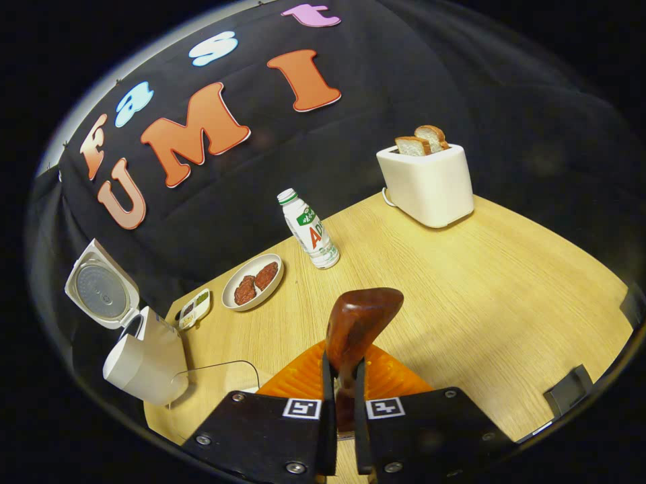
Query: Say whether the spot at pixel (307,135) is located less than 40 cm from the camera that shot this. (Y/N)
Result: N
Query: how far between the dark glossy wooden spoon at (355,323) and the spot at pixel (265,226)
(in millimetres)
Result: Approximately 727 mm
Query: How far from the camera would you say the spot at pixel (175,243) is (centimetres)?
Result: Approximately 74.0 cm
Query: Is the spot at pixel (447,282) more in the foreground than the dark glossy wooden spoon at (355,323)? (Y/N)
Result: N
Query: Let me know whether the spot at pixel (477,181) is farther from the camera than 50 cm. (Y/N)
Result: Y
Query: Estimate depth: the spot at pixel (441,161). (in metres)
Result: Approximately 0.290 m
